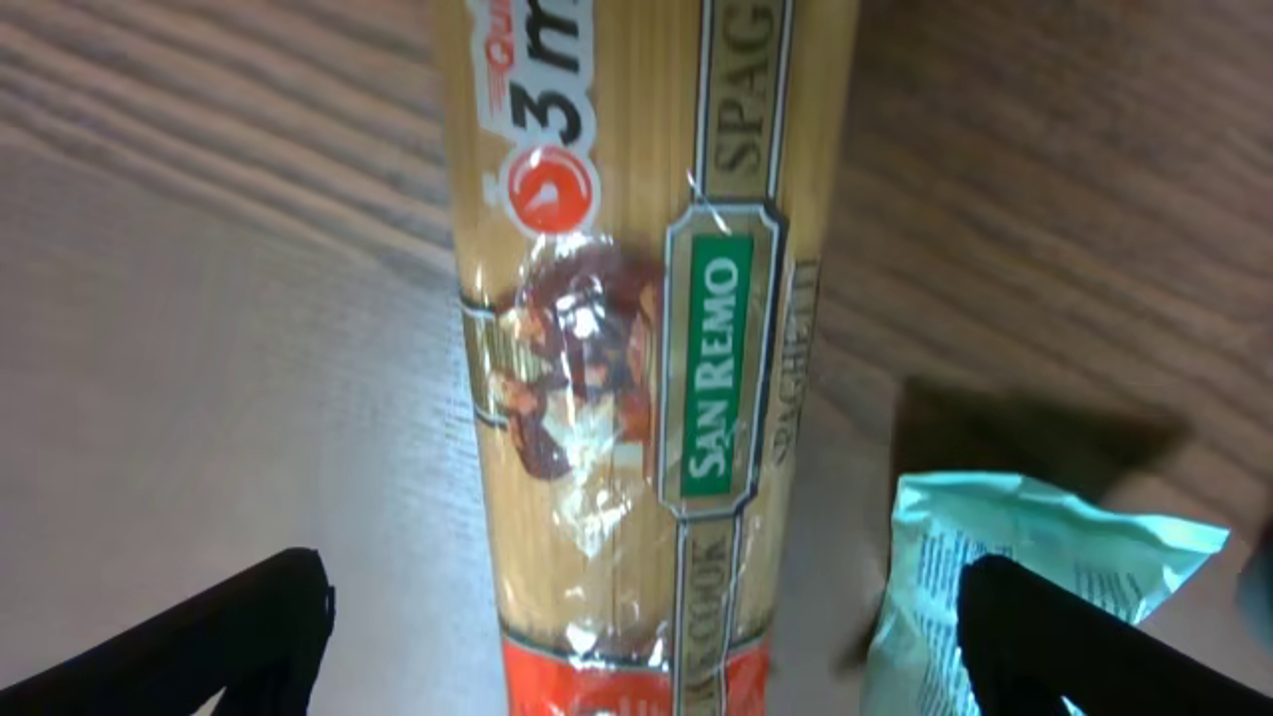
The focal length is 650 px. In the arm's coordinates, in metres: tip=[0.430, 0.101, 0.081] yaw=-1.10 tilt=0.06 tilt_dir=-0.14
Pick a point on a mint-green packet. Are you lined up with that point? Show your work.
Mint-green packet: at (1120, 557)
Where the gripper would land: (629, 403)
Gap right in the image ≈ 0.130 m
Gap up in the image ≈ -0.045 m
Image right, in the arm's axes = (cos(yaw), sin(yaw)) = (cos(-1.10), sin(-1.10)) = (0.454, -0.891)
Image up, in the arm's axes = (-sin(yaw), cos(yaw)) = (0.891, 0.454)
Move = gap right × image right + gap up × image up = 0.130 × (0.454, -0.891) + (-0.045) × (0.891, 0.454) = (0.019, -0.136) m
New position = tip + move = (0.430, 0.101) + (0.019, -0.136) = (0.449, -0.035) m
Distance to move = √(0.019² + (-0.136)²) = 0.137 m
Lined up (within 0.02 m)? 0.137 ≥ 0.02, so no
